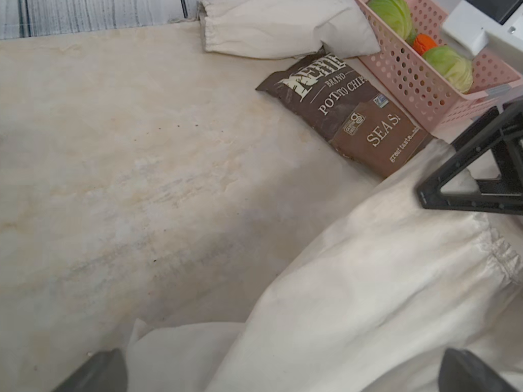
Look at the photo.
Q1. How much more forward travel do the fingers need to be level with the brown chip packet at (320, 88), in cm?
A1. 41.7

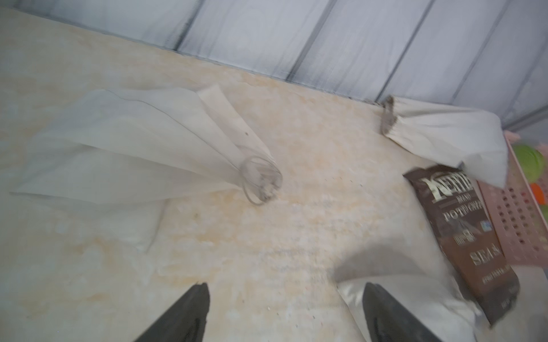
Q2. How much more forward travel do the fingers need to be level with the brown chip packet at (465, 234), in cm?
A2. 21.7

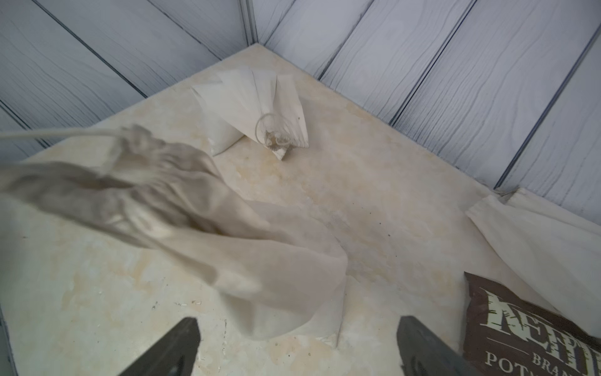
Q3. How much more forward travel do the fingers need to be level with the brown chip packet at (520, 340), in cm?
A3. 9.4

